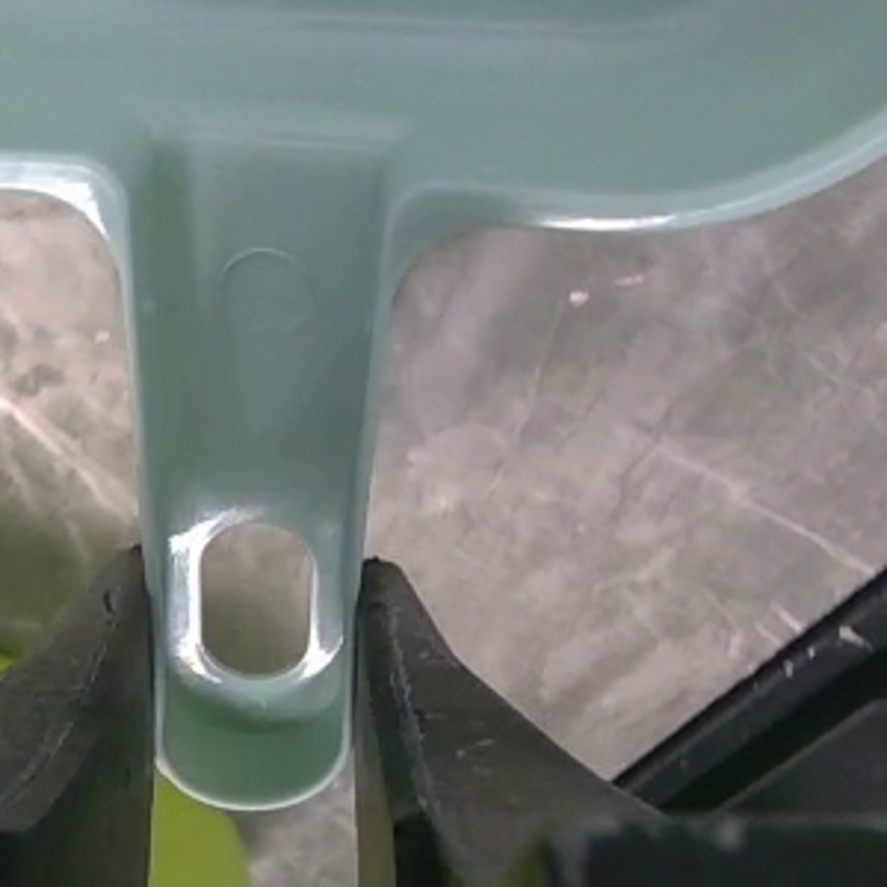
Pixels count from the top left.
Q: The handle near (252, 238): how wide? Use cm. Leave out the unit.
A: 2.3
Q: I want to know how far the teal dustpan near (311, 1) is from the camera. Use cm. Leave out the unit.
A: 13.0
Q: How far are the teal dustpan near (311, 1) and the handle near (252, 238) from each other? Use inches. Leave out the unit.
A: 1.6
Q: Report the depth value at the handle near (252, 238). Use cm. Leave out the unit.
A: 10.6
